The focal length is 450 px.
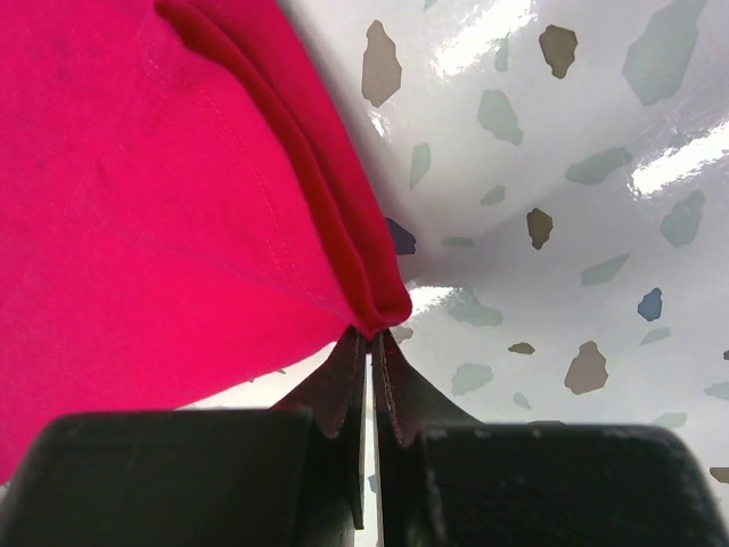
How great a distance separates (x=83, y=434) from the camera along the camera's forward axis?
0.033 meters

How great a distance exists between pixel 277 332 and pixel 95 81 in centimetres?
11.4

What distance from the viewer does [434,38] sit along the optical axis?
124mm

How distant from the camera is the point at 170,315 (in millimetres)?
202

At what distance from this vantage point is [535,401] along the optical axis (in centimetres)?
16.7

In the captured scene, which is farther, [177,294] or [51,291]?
[51,291]

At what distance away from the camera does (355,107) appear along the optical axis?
0.462 ft

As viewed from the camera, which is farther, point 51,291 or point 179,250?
point 51,291

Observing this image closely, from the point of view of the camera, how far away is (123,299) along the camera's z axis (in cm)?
20.7

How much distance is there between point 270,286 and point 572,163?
0.114 metres

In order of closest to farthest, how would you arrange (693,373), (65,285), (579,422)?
(693,373)
(579,422)
(65,285)

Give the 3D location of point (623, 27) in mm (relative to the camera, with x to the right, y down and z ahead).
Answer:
(61, -61, 107)

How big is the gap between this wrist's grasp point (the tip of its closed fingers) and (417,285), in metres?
0.027

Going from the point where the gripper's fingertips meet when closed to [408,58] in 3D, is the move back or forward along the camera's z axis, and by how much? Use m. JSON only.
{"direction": "back", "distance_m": 0.021}

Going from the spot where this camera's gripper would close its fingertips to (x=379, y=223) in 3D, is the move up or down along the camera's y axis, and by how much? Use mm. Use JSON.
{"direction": "up", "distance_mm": 37}

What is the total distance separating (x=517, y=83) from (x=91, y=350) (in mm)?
234

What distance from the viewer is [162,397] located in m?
0.232

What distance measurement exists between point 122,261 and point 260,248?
0.243 feet

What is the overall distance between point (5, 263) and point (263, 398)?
14.4 centimetres

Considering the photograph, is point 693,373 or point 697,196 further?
point 693,373

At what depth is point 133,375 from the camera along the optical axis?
23.0 cm

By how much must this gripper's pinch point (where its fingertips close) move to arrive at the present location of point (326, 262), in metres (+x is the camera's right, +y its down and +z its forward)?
(-0.015, -0.024, 0.006)

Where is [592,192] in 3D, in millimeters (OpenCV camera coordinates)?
(62, -25, 127)

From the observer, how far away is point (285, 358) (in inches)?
7.51

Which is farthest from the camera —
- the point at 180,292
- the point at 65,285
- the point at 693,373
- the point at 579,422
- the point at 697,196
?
the point at 65,285

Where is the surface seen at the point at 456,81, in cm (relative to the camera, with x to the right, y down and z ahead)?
(2.3, -5.7, 12.7)

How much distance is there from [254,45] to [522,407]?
0.515 feet
